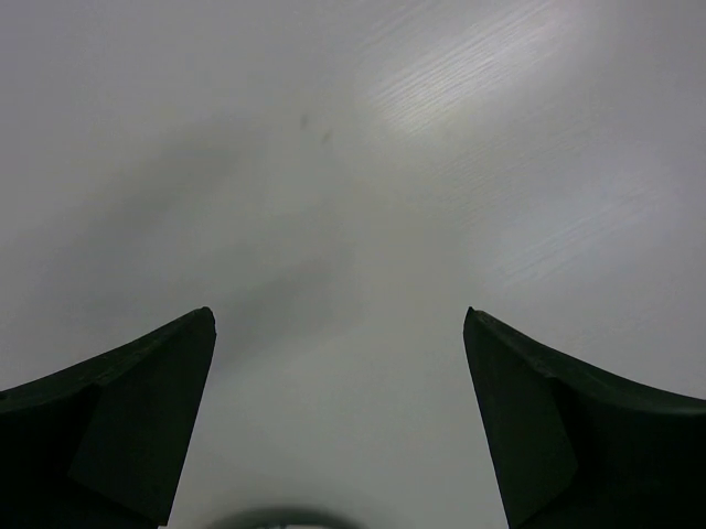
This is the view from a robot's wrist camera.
The estimated depth of the point at x=53, y=325 from the camera is 30 centimeters.
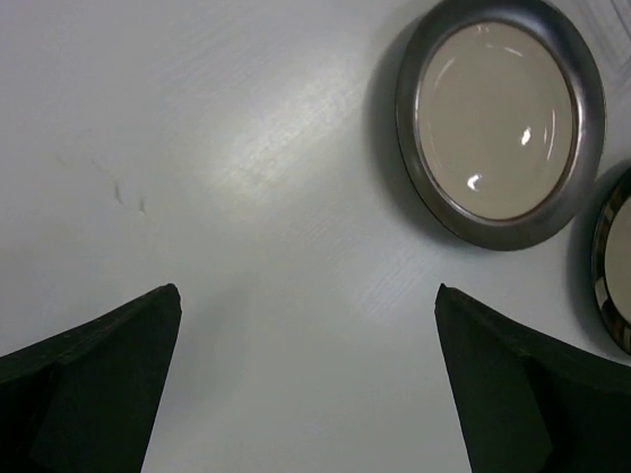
The estimated depth of the point at x=285, y=433 from the camera is 34 centimeters.
